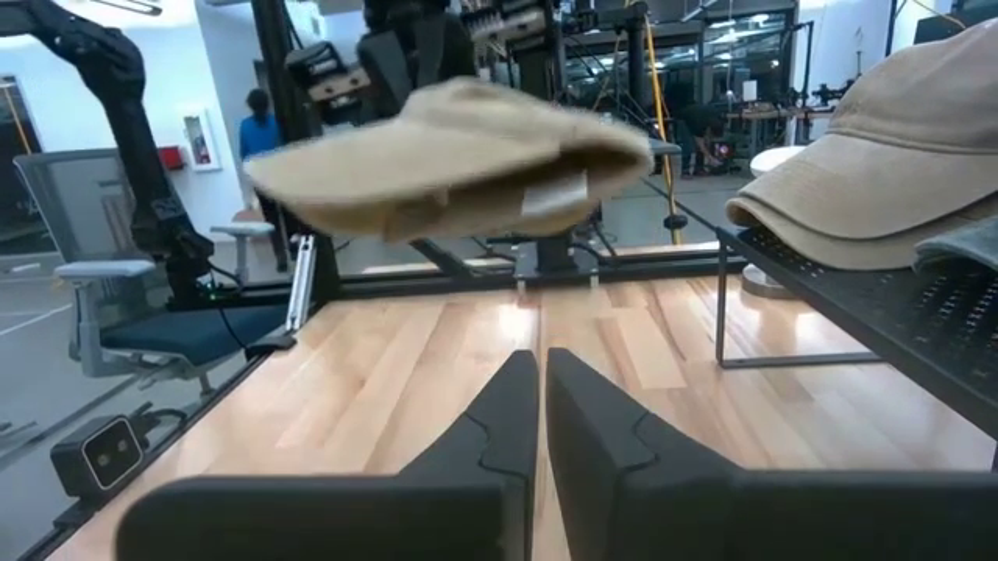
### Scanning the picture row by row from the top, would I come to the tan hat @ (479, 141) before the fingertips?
Yes

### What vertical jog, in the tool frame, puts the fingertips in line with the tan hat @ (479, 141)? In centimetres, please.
3.9 centimetres up

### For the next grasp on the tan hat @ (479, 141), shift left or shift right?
Left

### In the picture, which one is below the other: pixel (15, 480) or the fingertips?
Pixel (15, 480)

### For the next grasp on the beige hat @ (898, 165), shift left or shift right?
Right

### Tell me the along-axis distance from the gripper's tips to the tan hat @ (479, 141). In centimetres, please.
Roughly 11.0 centimetres

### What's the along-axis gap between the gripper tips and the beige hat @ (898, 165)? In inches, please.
Roughly 9.2 inches

